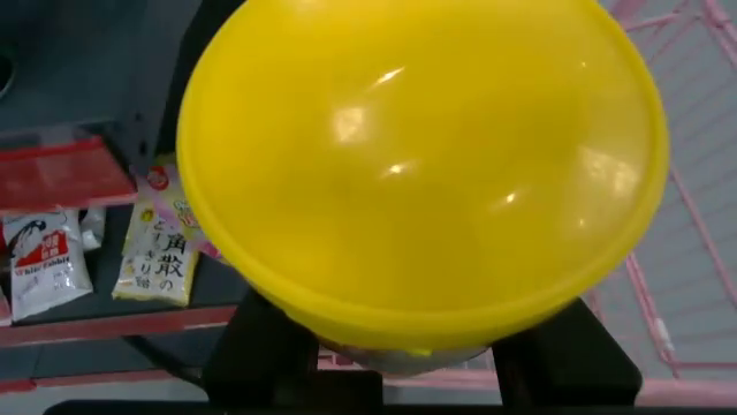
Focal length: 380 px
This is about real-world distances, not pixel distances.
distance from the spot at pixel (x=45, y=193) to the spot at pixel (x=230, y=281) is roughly 0.401 m
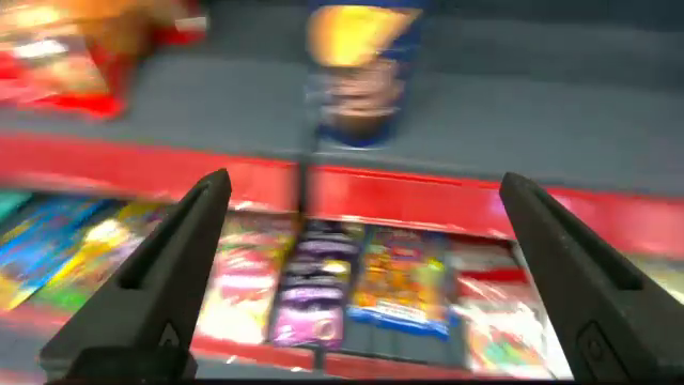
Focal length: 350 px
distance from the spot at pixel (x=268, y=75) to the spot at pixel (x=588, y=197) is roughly 0.280 m
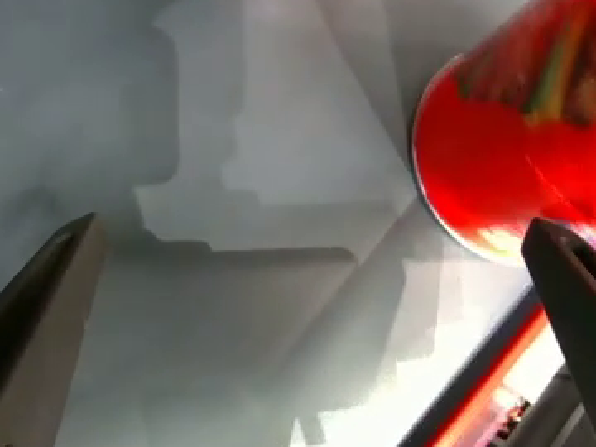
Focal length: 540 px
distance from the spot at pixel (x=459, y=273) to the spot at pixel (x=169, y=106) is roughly 0.100 m
